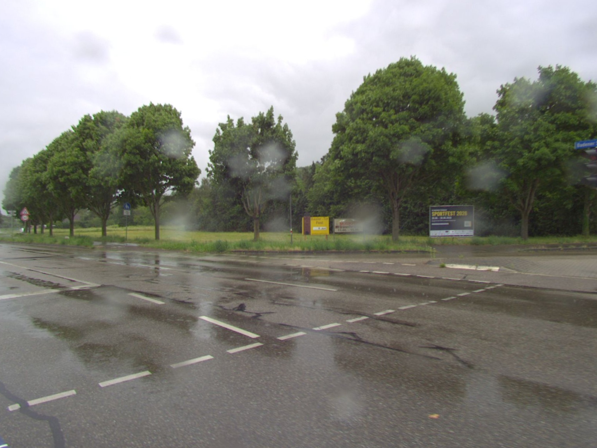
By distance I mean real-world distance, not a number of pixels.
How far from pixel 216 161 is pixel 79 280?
1864 cm

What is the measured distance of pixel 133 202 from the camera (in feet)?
117

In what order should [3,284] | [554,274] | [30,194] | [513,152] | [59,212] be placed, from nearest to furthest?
[3,284]
[554,274]
[513,152]
[30,194]
[59,212]

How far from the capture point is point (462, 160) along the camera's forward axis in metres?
23.1

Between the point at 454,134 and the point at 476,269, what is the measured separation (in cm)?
1410

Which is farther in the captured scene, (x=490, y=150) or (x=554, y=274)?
(x=490, y=150)

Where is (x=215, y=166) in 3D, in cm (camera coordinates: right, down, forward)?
(-565, -378, 2606)

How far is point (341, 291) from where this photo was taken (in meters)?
28.1

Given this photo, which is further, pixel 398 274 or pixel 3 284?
pixel 398 274

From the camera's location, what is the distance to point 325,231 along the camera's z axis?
95.5 feet

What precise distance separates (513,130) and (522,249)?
28.7 feet

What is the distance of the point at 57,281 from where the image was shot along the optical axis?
1004 cm

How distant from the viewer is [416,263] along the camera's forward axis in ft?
47.0

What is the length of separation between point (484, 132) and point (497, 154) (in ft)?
6.29

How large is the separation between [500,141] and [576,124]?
161 inches

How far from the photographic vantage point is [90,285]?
928cm

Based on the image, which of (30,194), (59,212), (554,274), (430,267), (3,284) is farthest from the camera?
(59,212)

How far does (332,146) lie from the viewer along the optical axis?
1019 inches

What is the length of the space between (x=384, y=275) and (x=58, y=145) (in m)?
43.9

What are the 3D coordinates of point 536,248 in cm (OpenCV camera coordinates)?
(1273, 129, 2169)

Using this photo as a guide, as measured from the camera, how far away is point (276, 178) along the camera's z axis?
26.1 metres

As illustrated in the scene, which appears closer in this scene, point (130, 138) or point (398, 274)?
point (398, 274)

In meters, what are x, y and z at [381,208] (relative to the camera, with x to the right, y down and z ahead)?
(10.30, -1.92, 49.15)
